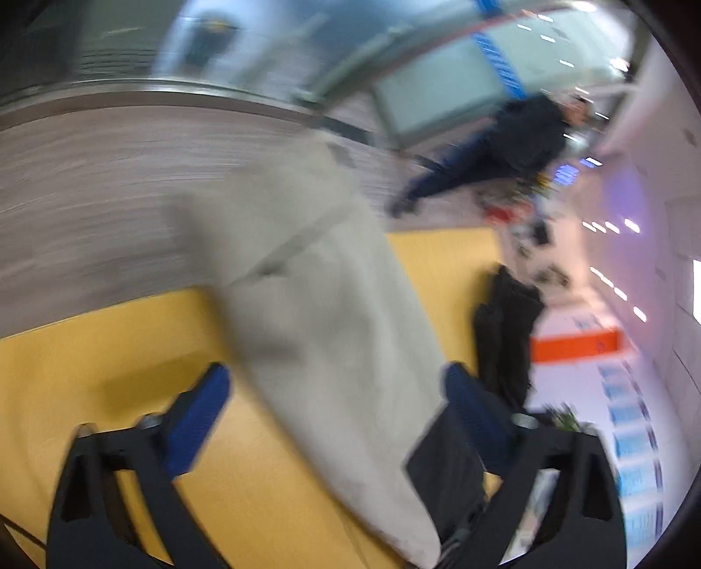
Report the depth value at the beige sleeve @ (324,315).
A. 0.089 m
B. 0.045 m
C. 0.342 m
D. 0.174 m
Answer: D.
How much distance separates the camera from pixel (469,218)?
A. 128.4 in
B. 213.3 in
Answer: A.
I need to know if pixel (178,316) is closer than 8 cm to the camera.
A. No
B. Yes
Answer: A.
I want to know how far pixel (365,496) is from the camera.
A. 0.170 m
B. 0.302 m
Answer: A.
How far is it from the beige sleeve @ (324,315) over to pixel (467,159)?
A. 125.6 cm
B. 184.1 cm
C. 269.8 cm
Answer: B.
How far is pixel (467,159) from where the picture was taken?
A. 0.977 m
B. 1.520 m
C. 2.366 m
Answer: B.
